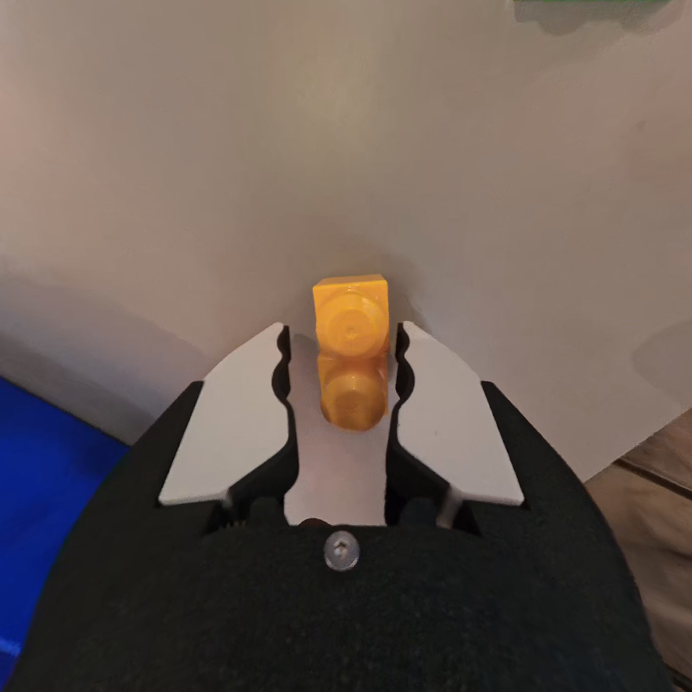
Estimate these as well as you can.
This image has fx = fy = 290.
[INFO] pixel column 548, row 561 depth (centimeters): 5
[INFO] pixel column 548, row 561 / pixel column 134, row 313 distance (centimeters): 21
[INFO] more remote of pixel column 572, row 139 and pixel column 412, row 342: pixel column 572, row 139
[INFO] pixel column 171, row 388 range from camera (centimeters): 18
